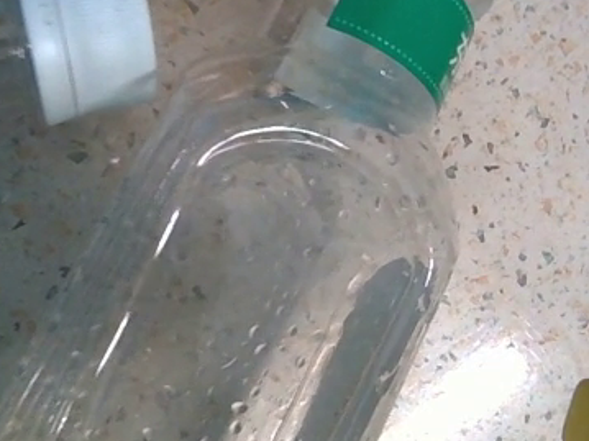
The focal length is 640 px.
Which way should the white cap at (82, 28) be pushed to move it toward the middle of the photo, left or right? right
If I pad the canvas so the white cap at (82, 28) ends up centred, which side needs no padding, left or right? right
